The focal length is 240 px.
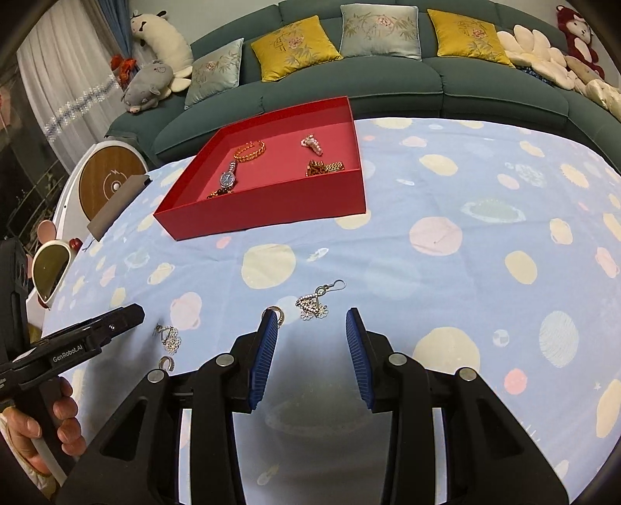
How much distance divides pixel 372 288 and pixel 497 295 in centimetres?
10.0

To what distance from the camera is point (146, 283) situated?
0.24m

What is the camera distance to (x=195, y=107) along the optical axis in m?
1.01

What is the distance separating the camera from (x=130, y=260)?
0.936 feet

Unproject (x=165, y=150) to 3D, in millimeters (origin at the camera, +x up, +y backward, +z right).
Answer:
(532, -1008, -764)

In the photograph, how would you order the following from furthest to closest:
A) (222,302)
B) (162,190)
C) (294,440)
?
(162,190) → (222,302) → (294,440)

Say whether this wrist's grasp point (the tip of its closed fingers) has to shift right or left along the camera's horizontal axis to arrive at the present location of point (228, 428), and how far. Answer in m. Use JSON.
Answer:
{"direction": "left", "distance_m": 0.023}

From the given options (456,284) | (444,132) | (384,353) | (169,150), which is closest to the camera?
(384,353)

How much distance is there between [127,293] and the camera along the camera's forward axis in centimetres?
24.1

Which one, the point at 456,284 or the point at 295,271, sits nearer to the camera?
the point at 456,284

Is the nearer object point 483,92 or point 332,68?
point 483,92

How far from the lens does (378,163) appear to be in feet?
0.87

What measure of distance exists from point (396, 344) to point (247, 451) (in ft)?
0.41

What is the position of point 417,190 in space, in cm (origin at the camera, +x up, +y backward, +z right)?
(6.3, -22.2, 10.9)

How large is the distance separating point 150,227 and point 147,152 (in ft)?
3.62

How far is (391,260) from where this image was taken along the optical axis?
0.592 ft

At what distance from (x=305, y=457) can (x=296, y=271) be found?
143mm

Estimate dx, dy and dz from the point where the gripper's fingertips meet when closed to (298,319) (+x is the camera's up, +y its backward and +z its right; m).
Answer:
(-0.012, -0.041, -0.010)

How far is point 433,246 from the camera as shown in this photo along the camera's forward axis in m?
0.18

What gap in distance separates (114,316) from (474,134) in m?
0.48

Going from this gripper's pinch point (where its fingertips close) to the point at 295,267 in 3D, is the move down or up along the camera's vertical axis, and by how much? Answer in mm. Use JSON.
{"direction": "up", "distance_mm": 24}

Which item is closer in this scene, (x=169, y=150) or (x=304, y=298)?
(x=304, y=298)

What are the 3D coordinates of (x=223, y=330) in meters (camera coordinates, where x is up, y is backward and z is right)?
(-0.064, -0.179, -0.071)

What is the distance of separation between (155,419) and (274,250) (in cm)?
18.2

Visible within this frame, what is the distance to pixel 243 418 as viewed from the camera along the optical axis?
0.13m

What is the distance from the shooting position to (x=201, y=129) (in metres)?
0.91

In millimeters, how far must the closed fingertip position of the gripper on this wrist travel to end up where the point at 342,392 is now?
54
